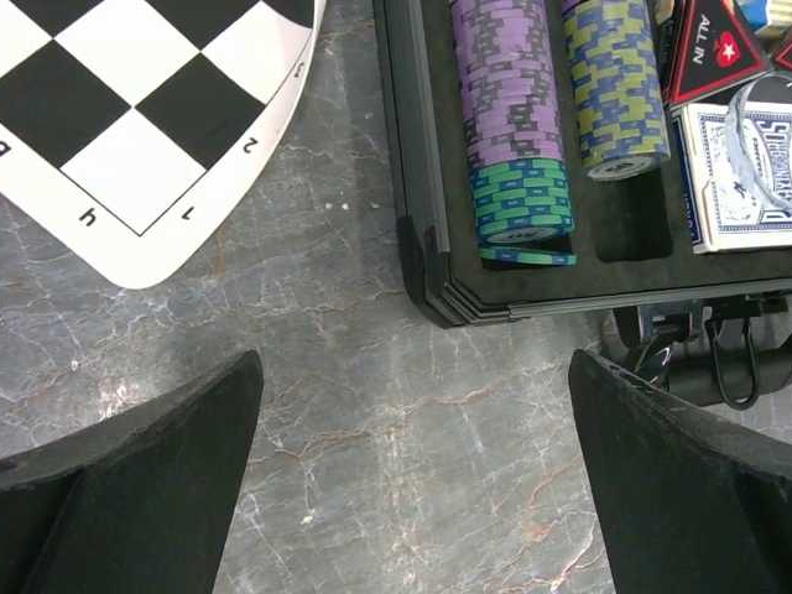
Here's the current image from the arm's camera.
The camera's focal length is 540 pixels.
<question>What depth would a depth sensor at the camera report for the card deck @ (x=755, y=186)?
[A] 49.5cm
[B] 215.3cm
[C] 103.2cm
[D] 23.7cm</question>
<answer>D</answer>
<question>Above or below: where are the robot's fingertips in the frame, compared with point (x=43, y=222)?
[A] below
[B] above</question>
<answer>A</answer>
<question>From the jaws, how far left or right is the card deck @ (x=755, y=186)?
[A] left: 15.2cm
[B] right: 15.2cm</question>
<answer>B</answer>
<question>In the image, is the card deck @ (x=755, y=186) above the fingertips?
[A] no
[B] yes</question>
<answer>B</answer>
